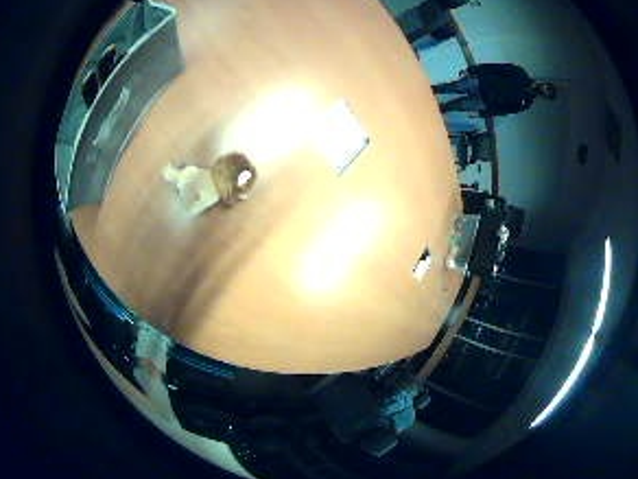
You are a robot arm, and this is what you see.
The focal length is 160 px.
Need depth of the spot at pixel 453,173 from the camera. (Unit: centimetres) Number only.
79
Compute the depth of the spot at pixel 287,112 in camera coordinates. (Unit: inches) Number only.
11
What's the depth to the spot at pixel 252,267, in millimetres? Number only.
373
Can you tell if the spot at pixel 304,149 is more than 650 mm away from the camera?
No.
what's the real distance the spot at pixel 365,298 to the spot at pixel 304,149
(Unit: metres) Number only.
0.55
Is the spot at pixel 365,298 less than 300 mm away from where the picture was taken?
No.
